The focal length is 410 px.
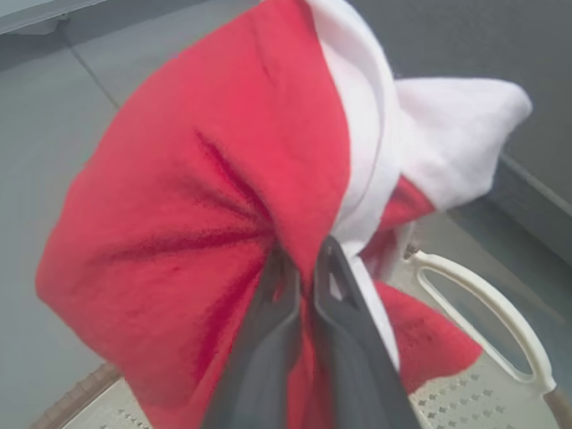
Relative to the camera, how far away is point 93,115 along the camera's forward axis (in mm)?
552

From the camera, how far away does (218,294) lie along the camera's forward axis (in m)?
0.107

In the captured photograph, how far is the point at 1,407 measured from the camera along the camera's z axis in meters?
0.364

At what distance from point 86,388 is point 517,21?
0.400 metres

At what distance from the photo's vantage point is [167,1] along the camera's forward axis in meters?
0.702

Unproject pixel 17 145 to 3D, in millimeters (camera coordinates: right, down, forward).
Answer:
(-328, -84, 514)

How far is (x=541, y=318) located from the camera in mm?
460

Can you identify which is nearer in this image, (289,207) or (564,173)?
(289,207)

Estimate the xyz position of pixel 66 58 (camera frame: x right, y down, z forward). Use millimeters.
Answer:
(-317, -226, 606)

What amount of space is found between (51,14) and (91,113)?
5.20 inches

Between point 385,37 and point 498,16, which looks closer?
point 498,16

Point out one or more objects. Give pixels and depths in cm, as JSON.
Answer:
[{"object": "basket", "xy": [497, 408], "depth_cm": 26.2}]

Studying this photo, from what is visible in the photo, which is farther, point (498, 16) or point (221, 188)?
point (498, 16)

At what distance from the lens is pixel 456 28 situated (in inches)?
13.74

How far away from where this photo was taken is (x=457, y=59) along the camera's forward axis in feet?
1.190

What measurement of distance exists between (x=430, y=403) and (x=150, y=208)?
30.6 centimetres

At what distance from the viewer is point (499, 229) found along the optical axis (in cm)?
52.2

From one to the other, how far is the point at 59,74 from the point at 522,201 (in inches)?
24.01
